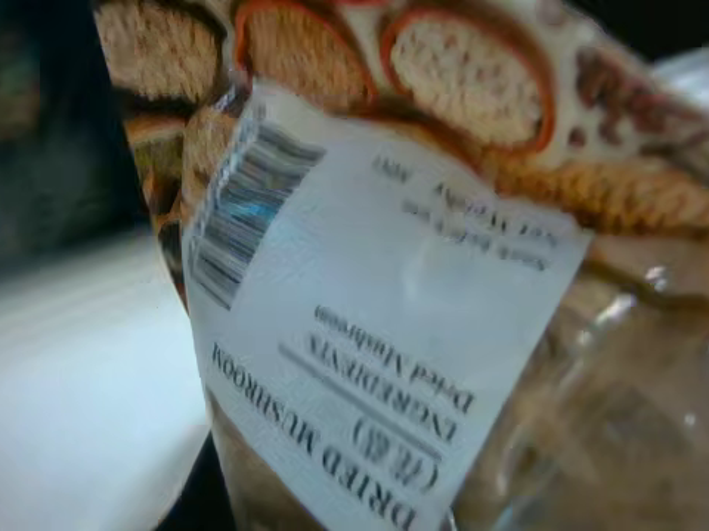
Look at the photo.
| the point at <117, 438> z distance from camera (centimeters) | 49.6 |
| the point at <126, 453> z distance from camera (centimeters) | 51.5 |
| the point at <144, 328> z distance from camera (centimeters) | 44.0 |
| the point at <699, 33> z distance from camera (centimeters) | 67.9 |
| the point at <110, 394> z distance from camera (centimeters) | 46.1 |
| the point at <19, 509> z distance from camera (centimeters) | 48.5 |
